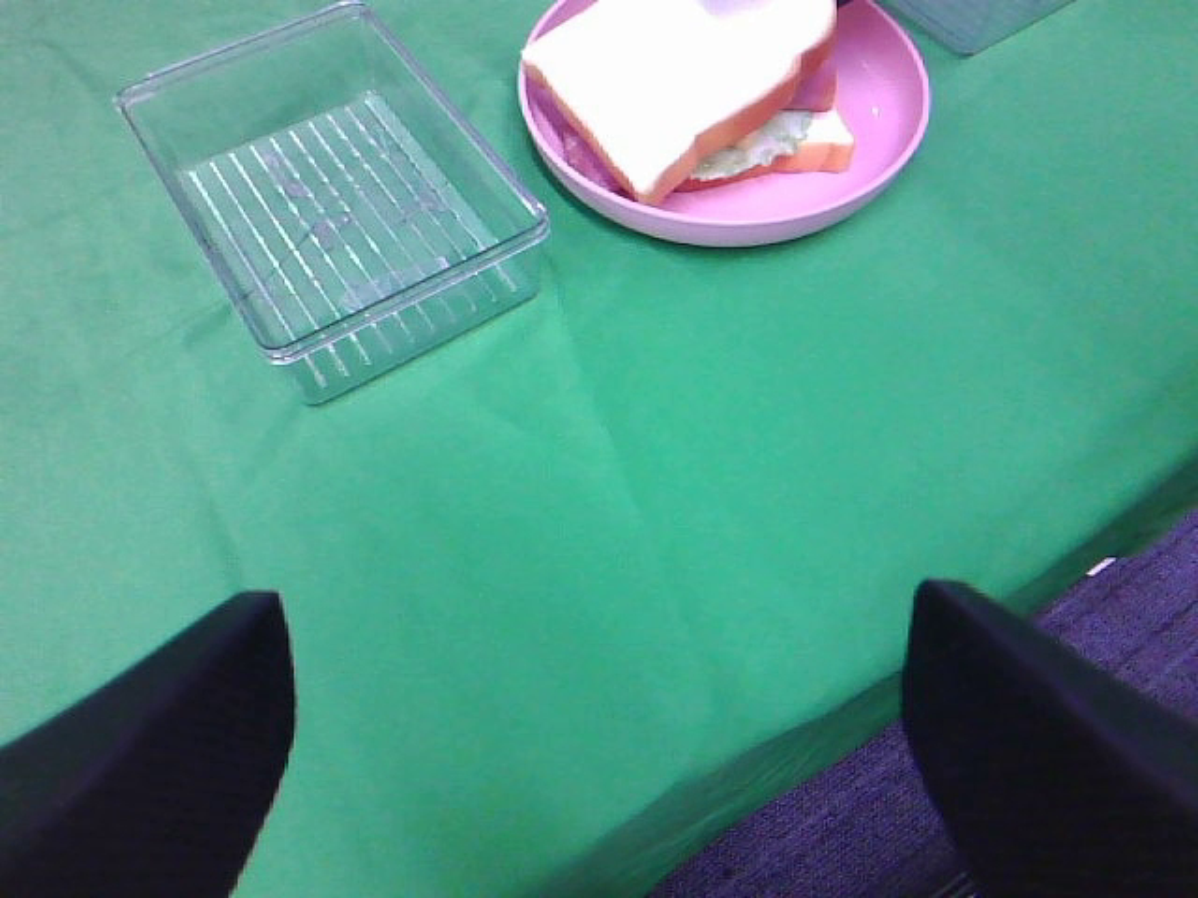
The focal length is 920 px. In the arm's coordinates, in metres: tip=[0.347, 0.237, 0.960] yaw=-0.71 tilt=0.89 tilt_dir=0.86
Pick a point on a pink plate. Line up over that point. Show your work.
Pink plate: at (884, 98)
Going straight down, the gripper lands at: (580, 836)
Offset right in the picture: about 0.158 m
Offset up in the picture: about 0.358 m
Picture right, in the arm's axes = (cos(yaw), sin(yaw)) = (cos(-0.71), sin(-0.71)) = (0.758, -0.652)
Picture up, in the arm's axes = (-sin(yaw), cos(yaw)) = (0.652, 0.758)
Move = offset right * picture right + offset up * picture up = 0.158 * (0.758, -0.652) + 0.358 * (0.652, 0.758) = (0.353, 0.168) m
Target = tip + move = (0.347, 0.237) + (0.353, 0.168) = (0.700, 0.405) m
Length of the move = sqrt(0.353^2 + 0.168^2) = 0.391 m
Already lined up (within 0.02 m)? 0.391 >= 0.02, so no
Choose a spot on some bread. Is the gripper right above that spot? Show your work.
Bread: at (659, 83)
Going straight down, the gripper lands at: (580, 836)
Offset right in the picture: about 0.037 m
Offset up in the picture: about 0.340 m
Picture right, in the arm's axes = (cos(yaw), sin(yaw)) = (cos(-0.71), sin(-0.71)) = (0.758, -0.652)
Picture up, in the arm's axes = (-sin(yaw), cos(yaw)) = (0.652, 0.758)
Move = offset right * picture right + offset up * picture up = 0.037 * (0.758, -0.652) + 0.340 * (0.652, 0.758) = (0.250, 0.234) m
Target = tip + move = (0.347, 0.237) + (0.250, 0.234) = (0.597, 0.471) m
Length of the move = sqrt(0.250^2 + 0.234^2) = 0.342 m
Lined up (within 0.02 m)? 0.342 >= 0.02, so no
